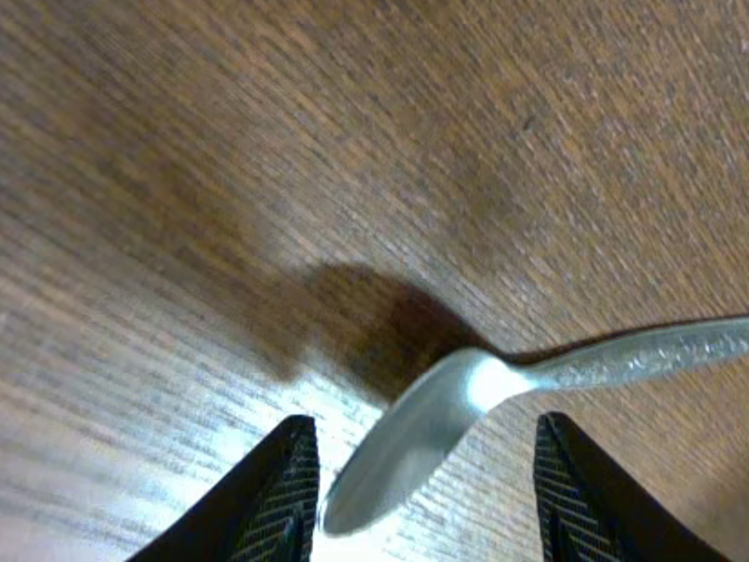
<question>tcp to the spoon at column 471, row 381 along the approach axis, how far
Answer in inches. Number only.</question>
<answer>0.7</answer>
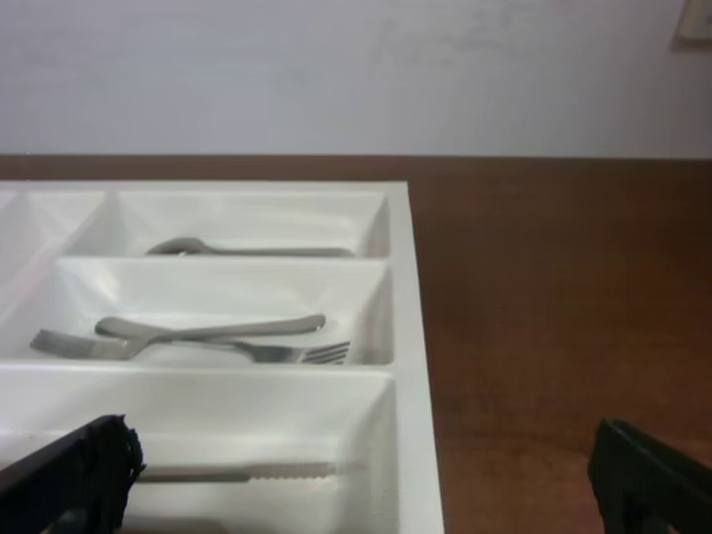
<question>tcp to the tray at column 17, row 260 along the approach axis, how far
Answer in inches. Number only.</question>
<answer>11.4</answer>
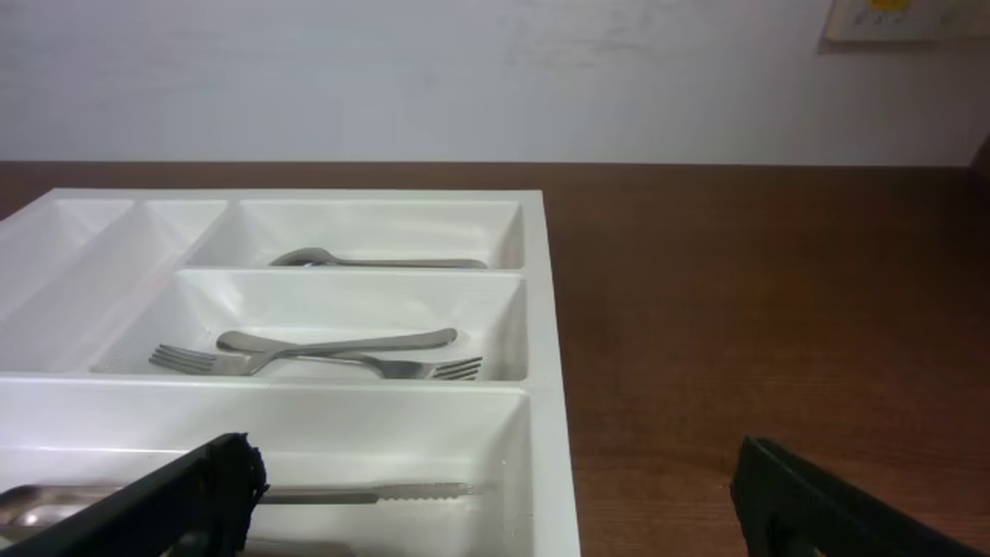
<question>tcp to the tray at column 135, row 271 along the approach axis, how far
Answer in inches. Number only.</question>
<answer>11.4</answer>
